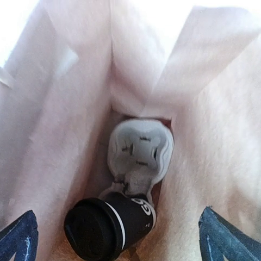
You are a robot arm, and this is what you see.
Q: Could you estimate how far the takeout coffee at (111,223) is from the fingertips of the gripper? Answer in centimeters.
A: About 10.4 cm.
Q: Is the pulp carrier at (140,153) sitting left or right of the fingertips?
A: Right.
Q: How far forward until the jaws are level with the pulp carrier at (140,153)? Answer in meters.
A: About 0.189 m.
